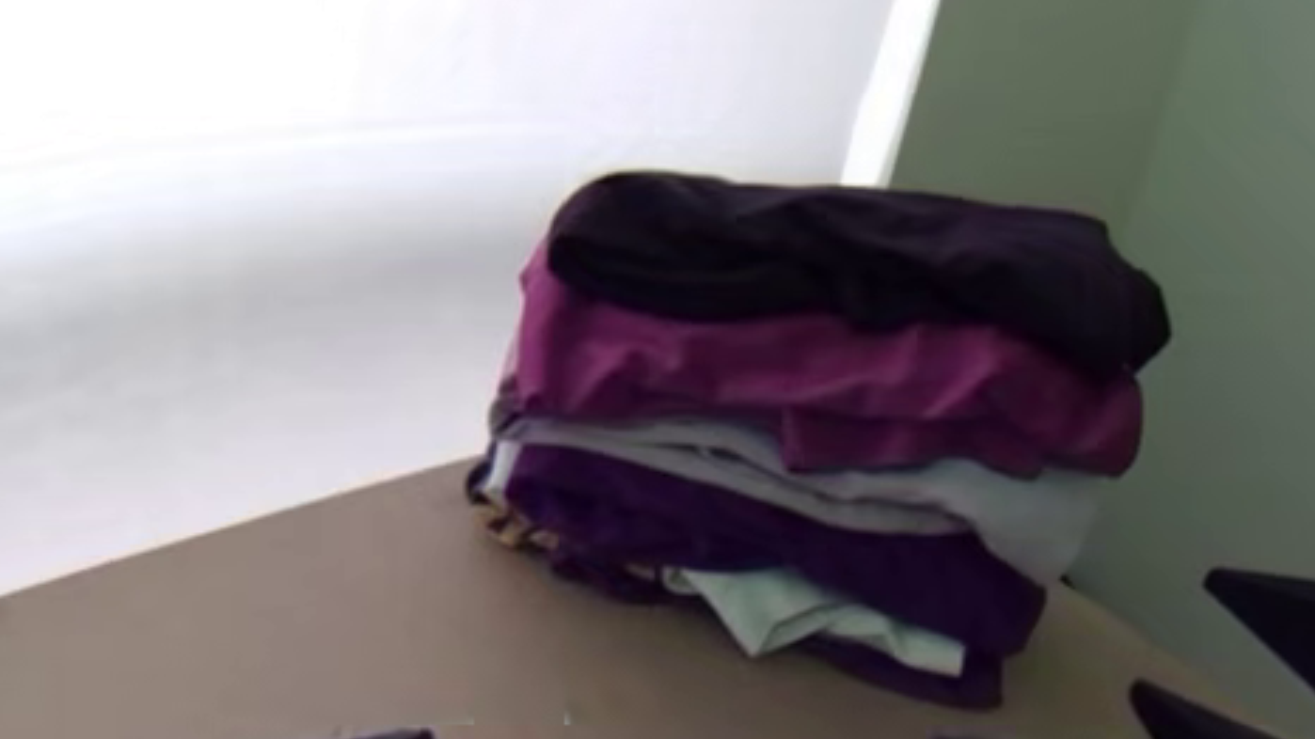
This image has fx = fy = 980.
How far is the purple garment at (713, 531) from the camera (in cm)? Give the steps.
True size ≈ 29.3 cm
Edge pixels: (508, 483), (1041, 609)
Size in the image = √((1041 − 508)² + (609 − 483)²) = 548 px
Depth = focal length × true size / size in the image = 980 × 29.3 / 548 = 52.4 cm
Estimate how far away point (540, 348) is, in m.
0.453
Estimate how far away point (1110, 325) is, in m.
0.444
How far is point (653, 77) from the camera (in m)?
0.704
